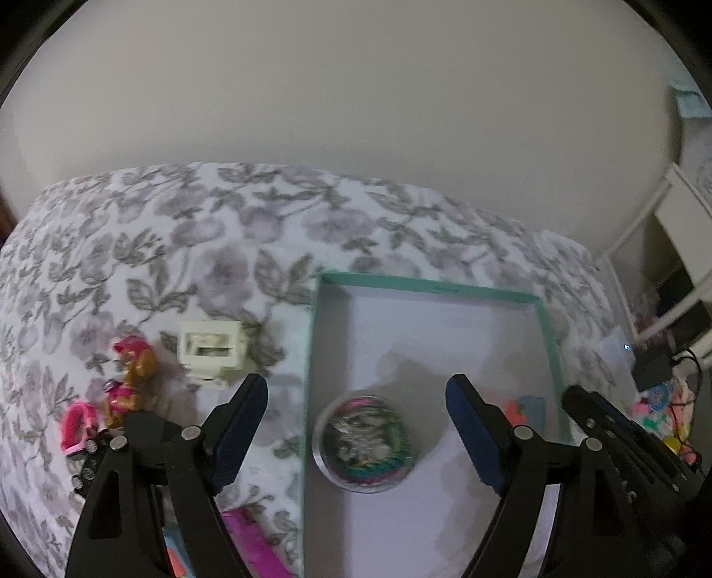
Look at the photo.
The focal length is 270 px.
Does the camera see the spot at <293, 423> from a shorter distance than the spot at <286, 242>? Yes.
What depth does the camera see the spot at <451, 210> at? Approx. 0.332 meters.
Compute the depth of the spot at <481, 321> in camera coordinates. Approx. 0.249 meters.
